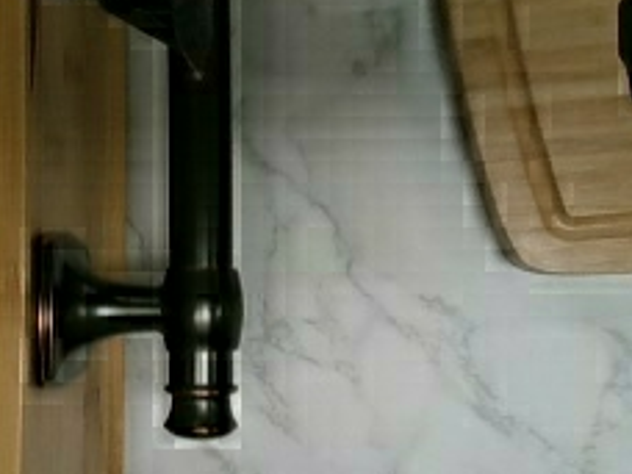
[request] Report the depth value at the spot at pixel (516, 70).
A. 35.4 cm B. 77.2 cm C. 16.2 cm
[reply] A
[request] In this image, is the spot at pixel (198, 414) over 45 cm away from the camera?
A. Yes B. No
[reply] B
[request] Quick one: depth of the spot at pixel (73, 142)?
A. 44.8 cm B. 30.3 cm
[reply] B
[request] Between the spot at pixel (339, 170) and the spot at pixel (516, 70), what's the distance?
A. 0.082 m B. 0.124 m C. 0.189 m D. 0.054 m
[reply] A
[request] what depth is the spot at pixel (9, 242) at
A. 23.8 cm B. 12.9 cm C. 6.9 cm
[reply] A
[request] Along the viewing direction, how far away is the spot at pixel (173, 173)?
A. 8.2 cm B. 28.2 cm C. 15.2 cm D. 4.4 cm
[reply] B
